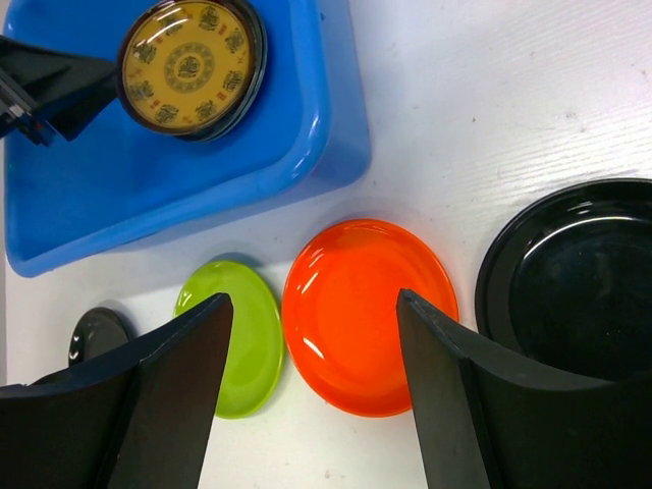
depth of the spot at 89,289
Depth: 21.7 in.
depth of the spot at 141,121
Depth: 16.0 in.
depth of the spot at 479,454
Depth: 2.7 in.
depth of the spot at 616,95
Depth: 9.6 in.
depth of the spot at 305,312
Depth: 13.5 in.
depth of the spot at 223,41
Depth: 15.6 in.
